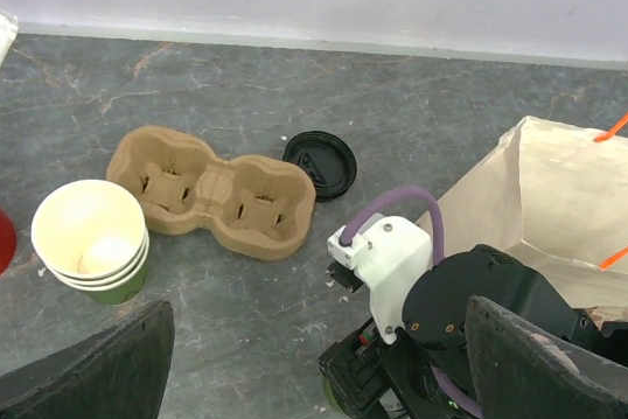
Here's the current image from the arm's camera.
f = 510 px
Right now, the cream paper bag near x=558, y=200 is 44 centimetres from the gripper tips.
